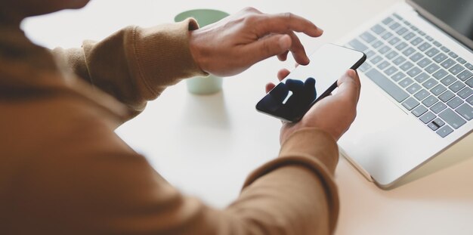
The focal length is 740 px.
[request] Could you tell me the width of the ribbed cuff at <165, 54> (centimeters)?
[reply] I'd estimate 10.6 centimeters.
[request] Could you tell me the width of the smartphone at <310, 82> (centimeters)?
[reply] I'd estimate 5.9 centimeters.
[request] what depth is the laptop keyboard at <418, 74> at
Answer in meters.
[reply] Close to 1.155 meters.
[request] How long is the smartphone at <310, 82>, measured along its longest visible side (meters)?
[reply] around 0.164 meters
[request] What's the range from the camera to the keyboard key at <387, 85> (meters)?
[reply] Roughly 1.161 meters from the viewpoint.
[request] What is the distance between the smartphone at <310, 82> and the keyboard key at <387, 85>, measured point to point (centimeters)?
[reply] Looks like 13.5 centimeters.
